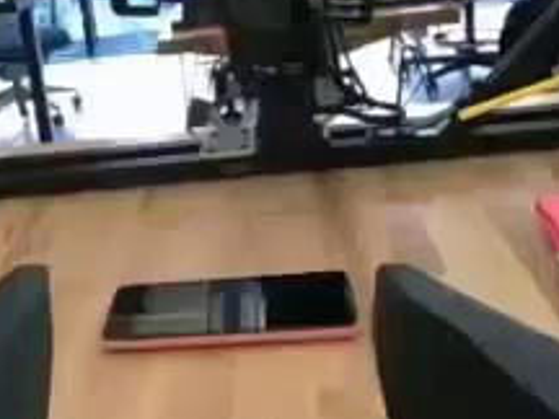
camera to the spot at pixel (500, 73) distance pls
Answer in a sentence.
Seen from the camera, the spot at pixel (500, 73) lies at a depth of 29.4 in.
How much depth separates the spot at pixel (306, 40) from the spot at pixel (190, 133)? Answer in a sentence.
Relative to the camera, the spot at pixel (190, 133) is deeper than the spot at pixel (306, 40) by 4.7 in.
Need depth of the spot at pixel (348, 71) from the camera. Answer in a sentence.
From the viewpoint of this photo, the spot at pixel (348, 71) is 30.2 in away.
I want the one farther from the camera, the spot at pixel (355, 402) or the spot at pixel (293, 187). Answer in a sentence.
Out of the spot at pixel (355, 402) and the spot at pixel (293, 187), the one further from the camera is the spot at pixel (293, 187).
